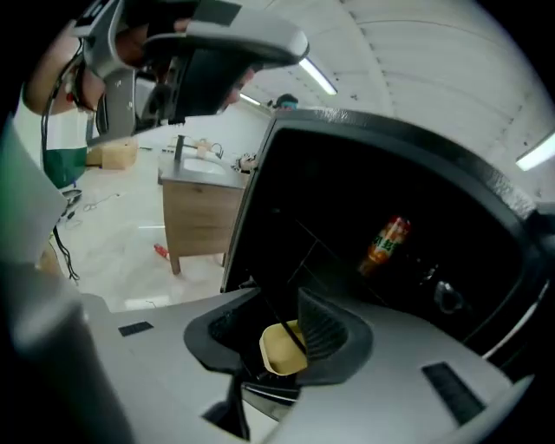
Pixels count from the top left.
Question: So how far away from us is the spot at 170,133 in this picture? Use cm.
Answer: Around 343.5 cm

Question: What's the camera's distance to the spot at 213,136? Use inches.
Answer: Around 177.9 in

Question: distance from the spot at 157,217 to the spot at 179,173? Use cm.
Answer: Around 111.8 cm

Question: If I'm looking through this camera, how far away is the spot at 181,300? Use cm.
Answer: Around 70.7 cm

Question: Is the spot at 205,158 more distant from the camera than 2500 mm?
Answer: Nope

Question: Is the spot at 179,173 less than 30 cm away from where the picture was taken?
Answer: Nope

